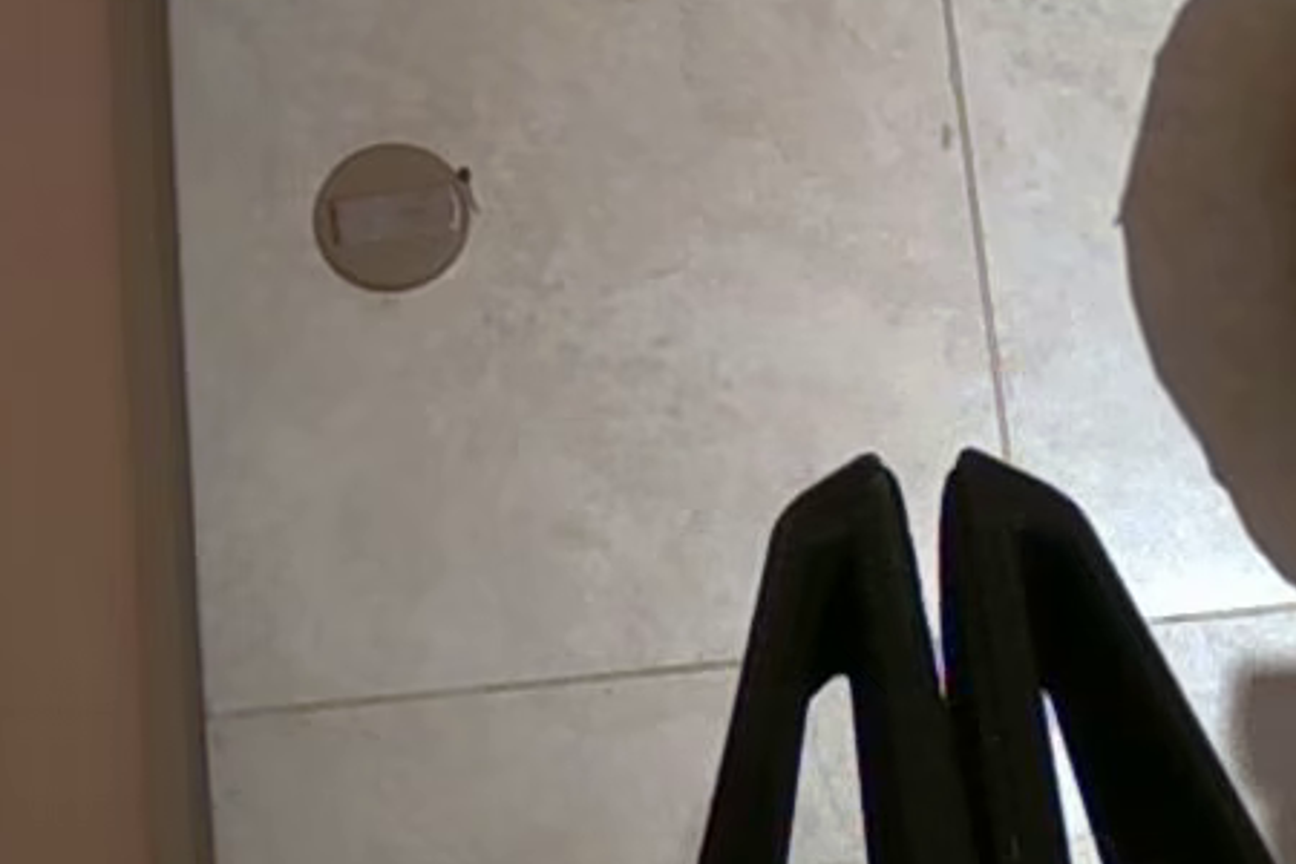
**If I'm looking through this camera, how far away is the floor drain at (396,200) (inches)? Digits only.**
28.5

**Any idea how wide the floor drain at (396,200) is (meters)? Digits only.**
0.059

